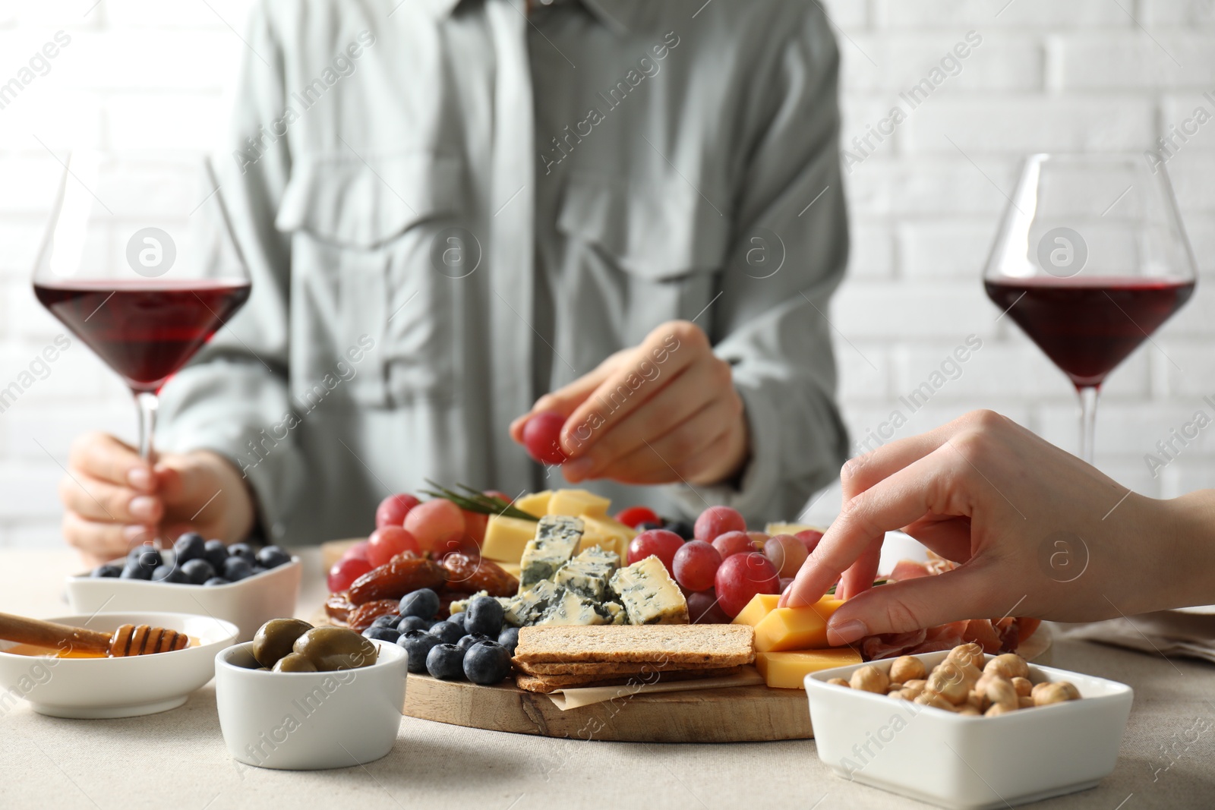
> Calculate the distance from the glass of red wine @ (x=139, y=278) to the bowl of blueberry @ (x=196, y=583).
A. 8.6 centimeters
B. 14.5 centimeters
B.
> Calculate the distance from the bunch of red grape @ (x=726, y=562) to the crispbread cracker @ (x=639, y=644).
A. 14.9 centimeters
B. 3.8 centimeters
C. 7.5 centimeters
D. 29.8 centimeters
C.
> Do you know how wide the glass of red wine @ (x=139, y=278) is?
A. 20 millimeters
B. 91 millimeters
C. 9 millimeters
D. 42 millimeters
B.
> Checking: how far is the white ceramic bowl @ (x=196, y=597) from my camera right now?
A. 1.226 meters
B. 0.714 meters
B.
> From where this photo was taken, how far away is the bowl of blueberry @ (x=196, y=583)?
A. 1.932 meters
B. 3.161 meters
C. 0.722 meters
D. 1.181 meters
C.
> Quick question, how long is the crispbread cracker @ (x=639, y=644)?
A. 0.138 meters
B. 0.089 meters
B.
